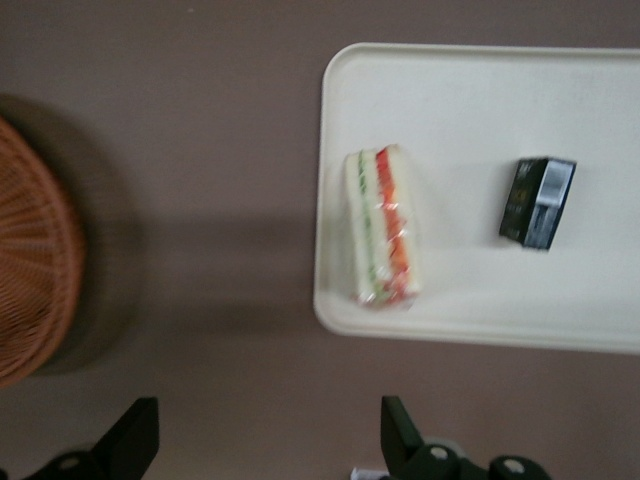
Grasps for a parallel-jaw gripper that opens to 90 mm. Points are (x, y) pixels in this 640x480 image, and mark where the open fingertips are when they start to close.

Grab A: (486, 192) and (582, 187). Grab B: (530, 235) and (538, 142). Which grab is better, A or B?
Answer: A

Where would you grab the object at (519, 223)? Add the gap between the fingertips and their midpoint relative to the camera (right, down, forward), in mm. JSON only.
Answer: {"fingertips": [[490, 216], [575, 180]], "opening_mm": 75, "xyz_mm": [179, -40, 329]}

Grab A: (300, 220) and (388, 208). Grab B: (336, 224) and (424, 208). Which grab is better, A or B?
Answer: B

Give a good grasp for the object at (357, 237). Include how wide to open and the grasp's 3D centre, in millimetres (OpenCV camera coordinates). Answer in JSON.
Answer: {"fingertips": [[336, 225], [424, 219]], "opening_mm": 70, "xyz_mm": [46, -18, 312]}

